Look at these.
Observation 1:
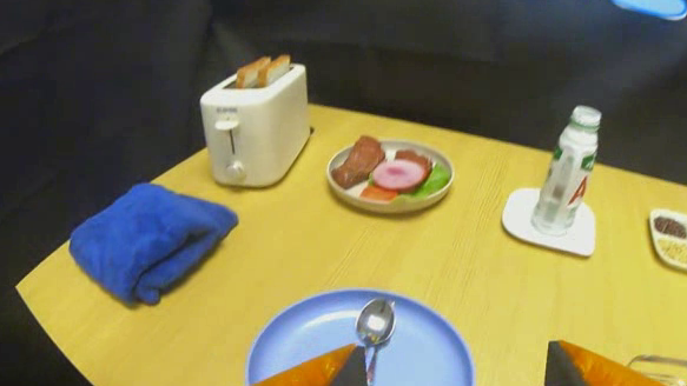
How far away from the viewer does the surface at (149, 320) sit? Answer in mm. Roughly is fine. 391
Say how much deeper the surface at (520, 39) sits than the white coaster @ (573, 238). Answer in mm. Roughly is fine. 190
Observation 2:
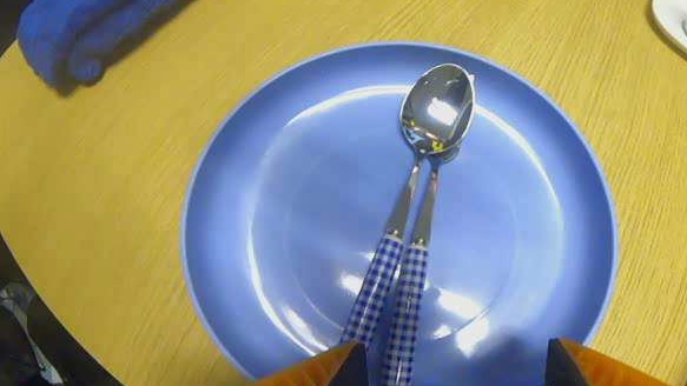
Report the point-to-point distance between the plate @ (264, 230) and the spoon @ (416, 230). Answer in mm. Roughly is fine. 75
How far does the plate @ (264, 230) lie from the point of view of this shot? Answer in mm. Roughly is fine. 189
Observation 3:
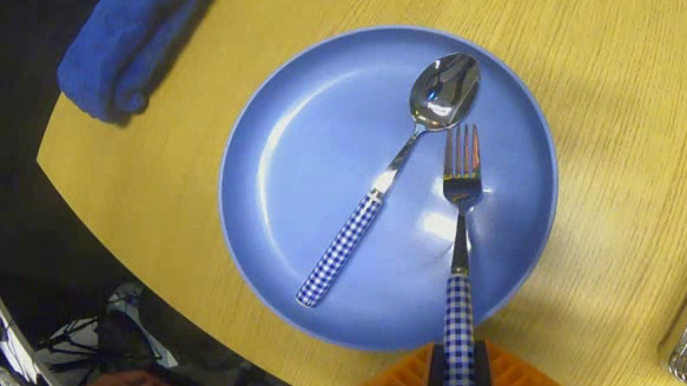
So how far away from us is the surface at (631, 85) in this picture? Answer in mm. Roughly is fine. 190
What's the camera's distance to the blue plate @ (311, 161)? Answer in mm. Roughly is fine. 253
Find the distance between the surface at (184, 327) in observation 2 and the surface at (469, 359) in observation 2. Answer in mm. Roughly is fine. 147
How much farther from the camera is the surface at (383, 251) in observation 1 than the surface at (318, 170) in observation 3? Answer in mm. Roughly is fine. 235
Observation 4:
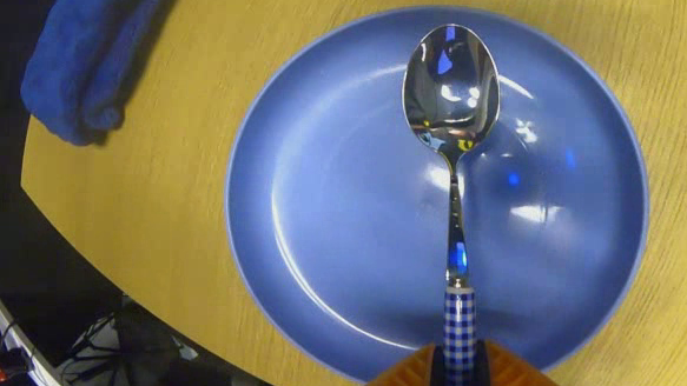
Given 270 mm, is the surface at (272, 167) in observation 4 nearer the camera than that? yes
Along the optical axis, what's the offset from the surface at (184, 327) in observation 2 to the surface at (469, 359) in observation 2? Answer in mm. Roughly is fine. -28
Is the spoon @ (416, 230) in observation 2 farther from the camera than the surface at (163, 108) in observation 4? no
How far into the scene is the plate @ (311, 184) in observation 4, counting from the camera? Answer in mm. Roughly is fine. 208
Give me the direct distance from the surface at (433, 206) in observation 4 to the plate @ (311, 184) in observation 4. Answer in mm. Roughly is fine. 66
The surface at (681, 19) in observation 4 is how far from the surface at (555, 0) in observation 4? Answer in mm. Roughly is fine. 78
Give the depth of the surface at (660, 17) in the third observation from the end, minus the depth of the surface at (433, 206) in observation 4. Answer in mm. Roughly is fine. 47
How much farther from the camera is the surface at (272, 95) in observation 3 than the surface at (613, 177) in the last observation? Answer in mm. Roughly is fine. 109
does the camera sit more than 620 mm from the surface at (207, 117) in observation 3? no
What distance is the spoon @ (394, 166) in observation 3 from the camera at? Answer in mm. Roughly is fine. 231
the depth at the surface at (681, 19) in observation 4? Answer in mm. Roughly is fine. 133
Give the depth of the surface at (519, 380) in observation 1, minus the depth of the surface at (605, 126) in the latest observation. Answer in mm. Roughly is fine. 158
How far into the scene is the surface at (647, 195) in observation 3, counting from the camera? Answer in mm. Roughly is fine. 178
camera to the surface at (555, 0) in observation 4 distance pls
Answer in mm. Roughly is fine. 162
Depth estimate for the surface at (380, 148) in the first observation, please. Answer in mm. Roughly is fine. 697
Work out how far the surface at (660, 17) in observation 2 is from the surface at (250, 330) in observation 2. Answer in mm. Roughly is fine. 428
